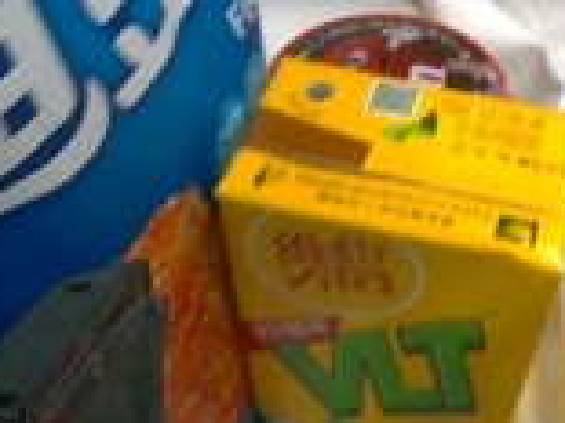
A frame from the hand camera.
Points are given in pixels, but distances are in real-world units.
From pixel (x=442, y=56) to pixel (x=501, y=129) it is 72 millimetres.
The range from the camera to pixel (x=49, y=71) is 114 millimetres.
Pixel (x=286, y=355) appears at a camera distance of 178 millimetres.
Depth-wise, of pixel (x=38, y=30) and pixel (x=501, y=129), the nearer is pixel (x=38, y=30).
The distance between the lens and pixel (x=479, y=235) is 134 millimetres.
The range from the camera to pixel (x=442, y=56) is 217 millimetres.
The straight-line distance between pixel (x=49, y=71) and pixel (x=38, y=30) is 5 millimetres.
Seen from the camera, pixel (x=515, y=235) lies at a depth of 133 millimetres.
